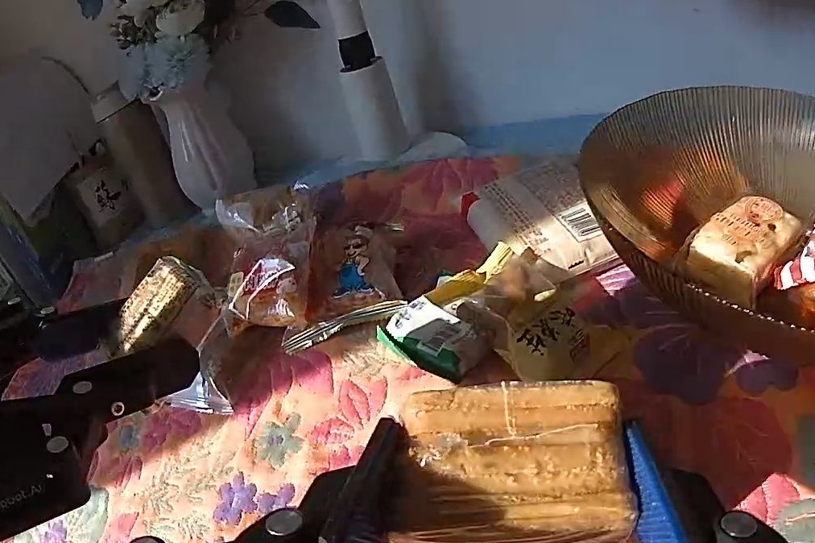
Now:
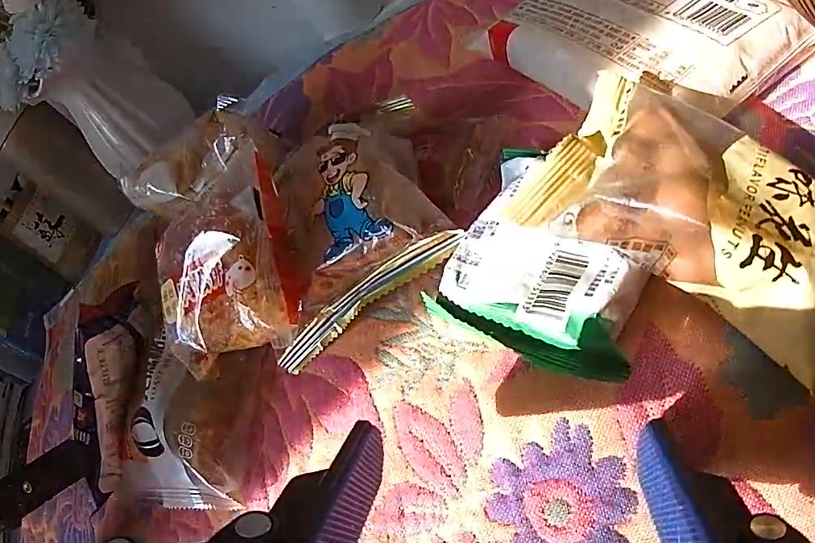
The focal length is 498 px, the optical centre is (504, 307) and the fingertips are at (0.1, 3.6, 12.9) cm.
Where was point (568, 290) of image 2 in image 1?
[444, 339]
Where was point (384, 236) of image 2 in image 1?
[367, 293]
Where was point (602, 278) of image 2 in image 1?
[461, 337]
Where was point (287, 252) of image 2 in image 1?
[313, 285]
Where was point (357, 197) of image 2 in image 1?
[360, 269]
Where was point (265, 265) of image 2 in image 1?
[302, 286]
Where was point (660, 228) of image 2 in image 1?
[491, 320]
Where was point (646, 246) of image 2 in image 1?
[483, 327]
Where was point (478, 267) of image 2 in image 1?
[408, 320]
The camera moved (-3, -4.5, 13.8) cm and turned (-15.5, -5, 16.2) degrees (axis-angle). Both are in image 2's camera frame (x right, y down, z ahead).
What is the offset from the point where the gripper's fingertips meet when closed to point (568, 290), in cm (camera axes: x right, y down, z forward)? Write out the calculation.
In image 1: (444, 339)
Lens distortion: small
Without the rotation = (444, 339) rotated by (15.5, 5, -16.2) degrees = (479, 214)
Shift in x = 479 − 568 = -89 px
Pixels from centre = 479 − 504 = -25 px
Depth = (focal length × move right − pixels from centre × move ahead) / shift = (498 × (-3) − (-25) × 13.8) / (-89) = (-1494 − (-345)) / (-89) = -1149 / (-89) = 12.9 cm
Right of the camera = (x − centre x) × depth / focal length = (568 − 504) × 12.9 / 498 = 1.7 cm
Down from the camera = (y − centre y) × depth / focal length = (290 − 307) × 12.9 / 498 = -0.4 cm
Offset = (right, down, depth) − fingertips = (1.7, -0.4, 12.9) − (0.1, 3.6, 12.9) = (1.6, -4.0, 0.0) cm
Between the fingers? no
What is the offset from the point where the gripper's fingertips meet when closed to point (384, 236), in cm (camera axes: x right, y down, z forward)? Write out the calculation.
In image 1: (367, 293)
Lens distortion: too large to triangulate
Depth ≈ 15.4 cm
Right of the camera = (x − centre x) × depth / focal length = (384 − 504) × 15.4 / 498 = -3.7 cm
Down from the camera = (y − centre y) × depth / focal length = (236 − 307) × 15.4 / 498 = -2.2 cm
Offset = (right, down, depth) − fingertips = (-3.7, -2.2, 15.4) − (0.1, 3.6, 12.9) = (-3.8, -5.8, 2.5) cm
Between the fingers? no
